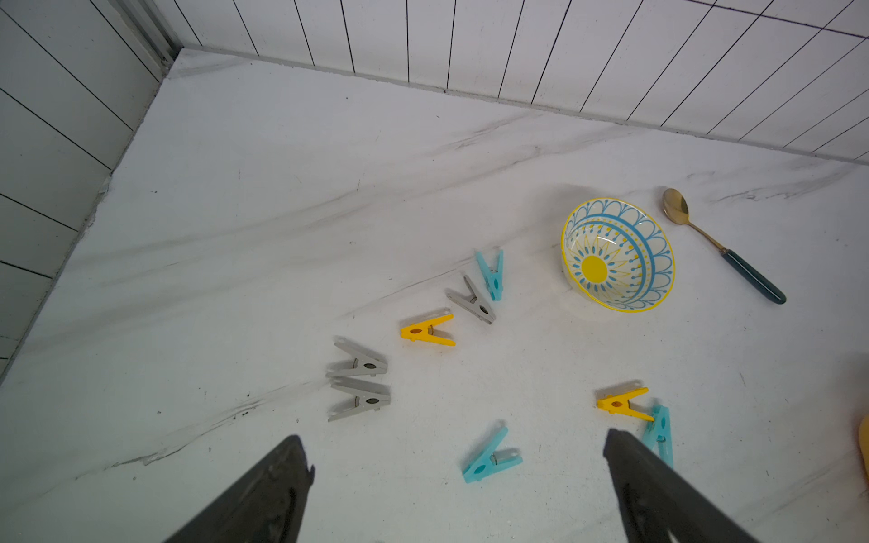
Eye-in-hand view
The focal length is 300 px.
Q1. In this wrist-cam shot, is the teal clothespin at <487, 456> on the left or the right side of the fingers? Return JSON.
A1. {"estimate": "right"}

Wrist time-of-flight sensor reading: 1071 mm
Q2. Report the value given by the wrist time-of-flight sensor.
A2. 1071 mm

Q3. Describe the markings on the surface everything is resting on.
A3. The white surface has grey, marble-like veins running across it.

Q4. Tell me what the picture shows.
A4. A view past two dark gripper fingers shows grey, yellow and blue clothespins, a decorated bowl and a spoon with a dark green handle on a white marbled surface.

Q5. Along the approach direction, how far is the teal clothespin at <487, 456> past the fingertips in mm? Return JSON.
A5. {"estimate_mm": 114}

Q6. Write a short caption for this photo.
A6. Colorful clothespins scattered on a white surface near a patterned bowl and a spoon.

